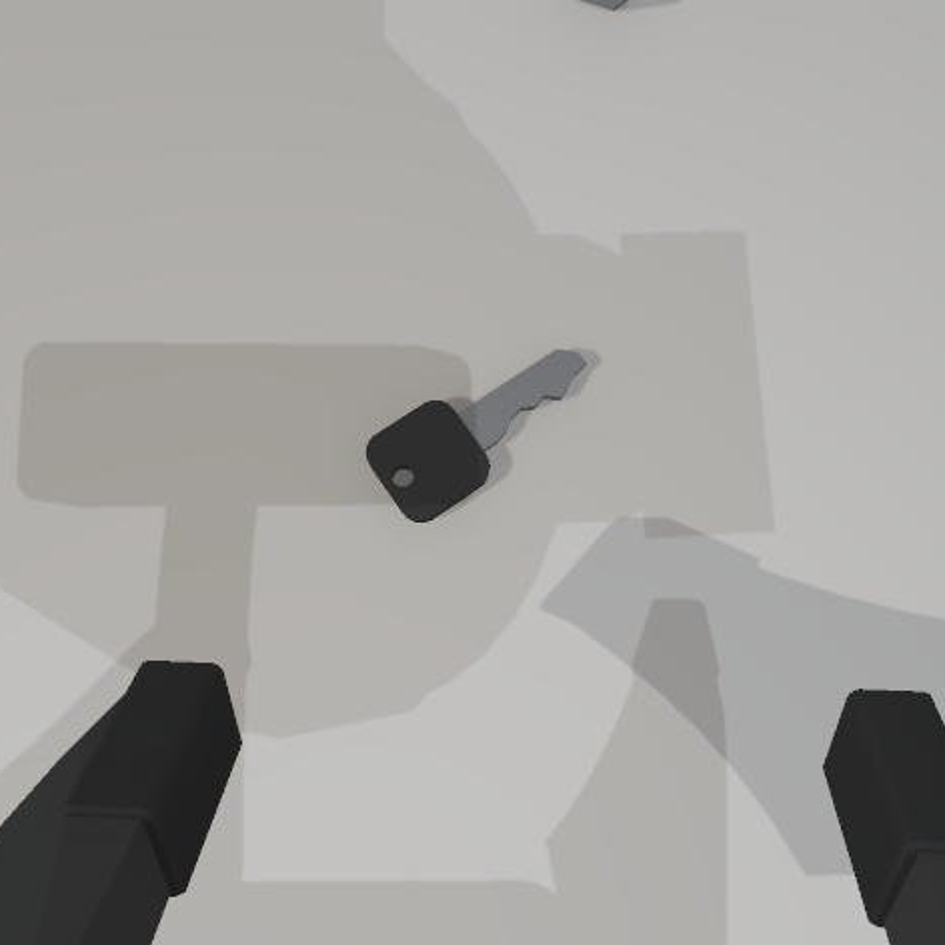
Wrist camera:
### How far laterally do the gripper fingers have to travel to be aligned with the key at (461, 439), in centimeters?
1.5 to the left

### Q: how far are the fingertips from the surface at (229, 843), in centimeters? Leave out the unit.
7.1

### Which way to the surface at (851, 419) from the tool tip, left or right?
right

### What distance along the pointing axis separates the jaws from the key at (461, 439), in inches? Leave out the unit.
2.5

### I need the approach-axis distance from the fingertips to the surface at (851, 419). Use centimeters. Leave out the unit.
7.9

